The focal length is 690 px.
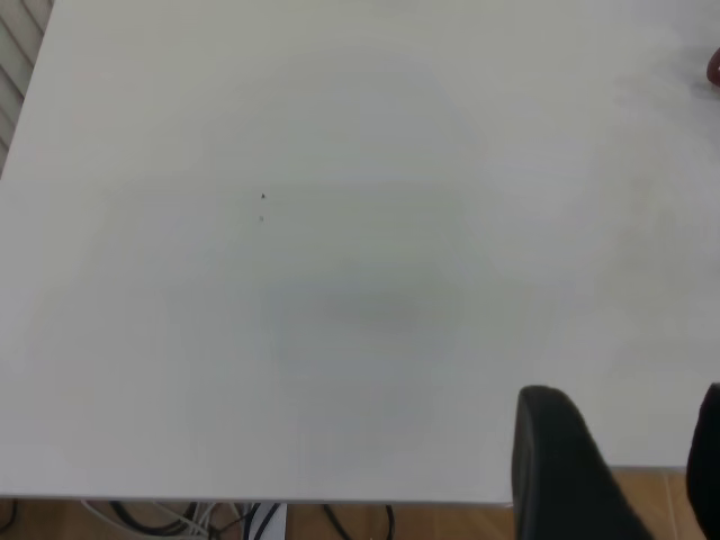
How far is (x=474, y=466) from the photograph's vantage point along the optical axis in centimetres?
45.1

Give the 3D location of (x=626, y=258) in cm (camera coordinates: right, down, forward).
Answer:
(19.2, -1.5, 51.6)

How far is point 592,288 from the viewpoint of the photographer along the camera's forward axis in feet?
1.66

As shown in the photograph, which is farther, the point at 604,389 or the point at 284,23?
the point at 284,23

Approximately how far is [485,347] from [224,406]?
7.34 inches

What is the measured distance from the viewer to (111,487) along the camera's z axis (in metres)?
0.45

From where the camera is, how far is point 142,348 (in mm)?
497

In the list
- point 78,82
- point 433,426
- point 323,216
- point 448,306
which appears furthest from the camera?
point 78,82

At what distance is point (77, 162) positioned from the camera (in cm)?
57.4

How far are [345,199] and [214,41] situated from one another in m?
0.21

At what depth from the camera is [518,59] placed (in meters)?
0.61

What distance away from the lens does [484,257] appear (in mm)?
521

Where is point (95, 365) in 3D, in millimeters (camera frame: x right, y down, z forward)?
(-193, 62, 492)

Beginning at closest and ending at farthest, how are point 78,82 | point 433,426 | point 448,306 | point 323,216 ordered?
point 433,426 → point 448,306 → point 323,216 → point 78,82

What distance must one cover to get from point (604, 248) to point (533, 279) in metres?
0.06

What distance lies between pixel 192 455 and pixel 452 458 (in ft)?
0.56

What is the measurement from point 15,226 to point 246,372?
22.9 cm

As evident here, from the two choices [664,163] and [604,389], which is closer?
[604,389]

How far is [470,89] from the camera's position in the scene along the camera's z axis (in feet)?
1.96

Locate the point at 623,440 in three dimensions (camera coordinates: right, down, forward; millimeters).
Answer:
(168, 106, 455)

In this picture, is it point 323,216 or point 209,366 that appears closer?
point 209,366

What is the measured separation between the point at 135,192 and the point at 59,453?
210mm

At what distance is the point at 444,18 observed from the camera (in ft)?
2.09
